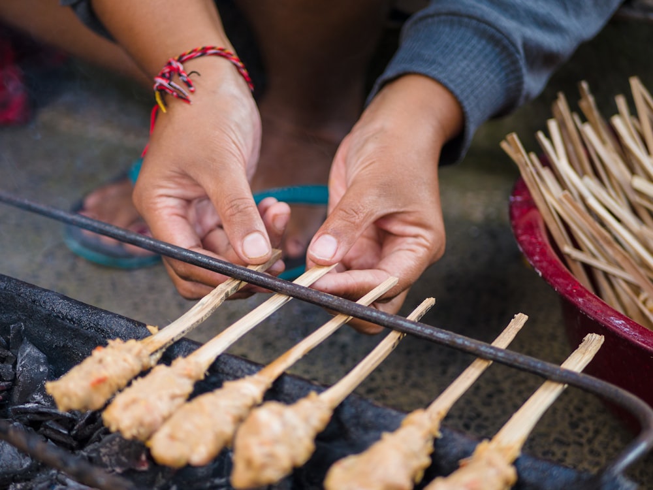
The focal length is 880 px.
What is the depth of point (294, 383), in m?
0.42
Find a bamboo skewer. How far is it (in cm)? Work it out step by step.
Location: (233, 401)
Endpoints: (157, 460), (396, 277)
Span in pixels = √((396 − 157)² + (460 − 277)²) = 301 px
Actual span ≈ 13.2 cm
Distance from the camera = focal length × actual span / span in pixels = 880 × 13.2 / 301 = 38.6 cm
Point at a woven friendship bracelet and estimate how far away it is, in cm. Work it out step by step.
Location: (179, 70)
Endpoints: (154, 86), (238, 57)
Span in pixels = √((238 − 154)² + (86 − 57)²) = 89 px
Actual span ≈ 5.8 cm
Distance from the camera = focal length × actual span / span in pixels = 880 × 5.8 / 89 = 57.3 cm
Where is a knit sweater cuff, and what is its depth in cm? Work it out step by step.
Location: (461, 70)
Endpoints: (406, 24), (512, 109)
Span in pixels = √((512 − 406)² + (109 − 24)²) = 136 px
Actual span ≈ 9.3 cm
Distance from the camera = focal length × actual span / span in pixels = 880 × 9.3 / 136 = 60.2 cm
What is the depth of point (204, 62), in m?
0.59
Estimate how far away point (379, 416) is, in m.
0.41
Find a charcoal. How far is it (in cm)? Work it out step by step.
Location: (30, 374)
Endpoints: (21, 331), (33, 402)
Span in pixels = √((33 − 21)² + (402 − 331)²) = 72 px
Actual span ≈ 3.8 cm
Distance from the camera = focal length × actual span / span in pixels = 880 × 3.8 / 72 = 46.4 cm
